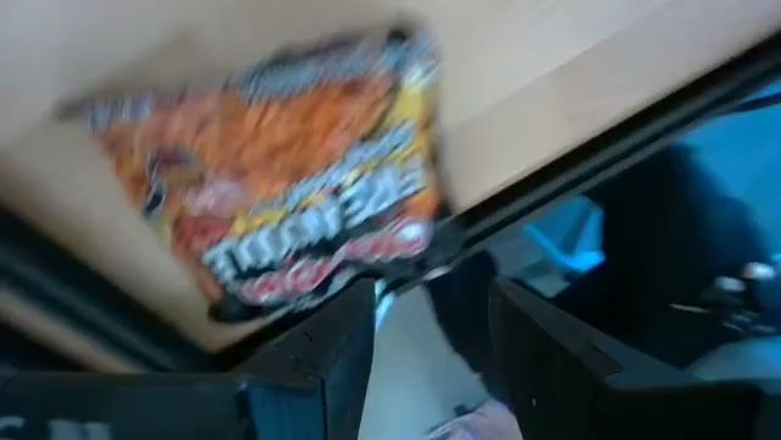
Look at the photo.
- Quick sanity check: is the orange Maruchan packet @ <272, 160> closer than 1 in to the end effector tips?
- No.
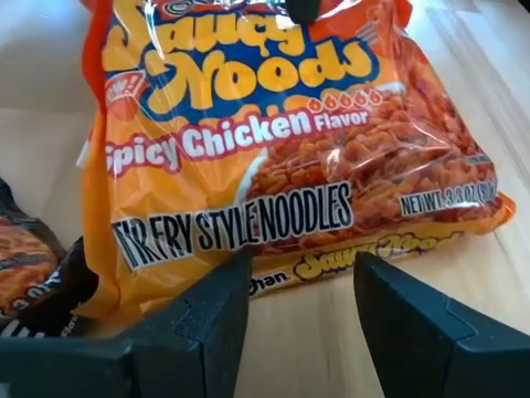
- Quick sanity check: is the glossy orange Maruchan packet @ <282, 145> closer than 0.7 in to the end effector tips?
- No.
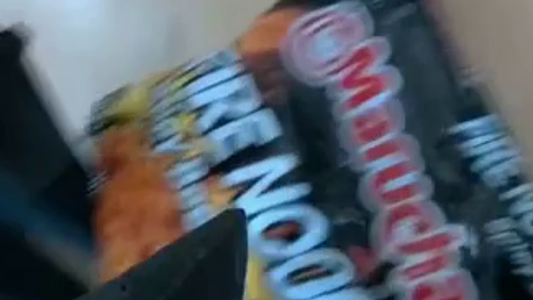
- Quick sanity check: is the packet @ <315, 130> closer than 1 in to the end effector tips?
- No.
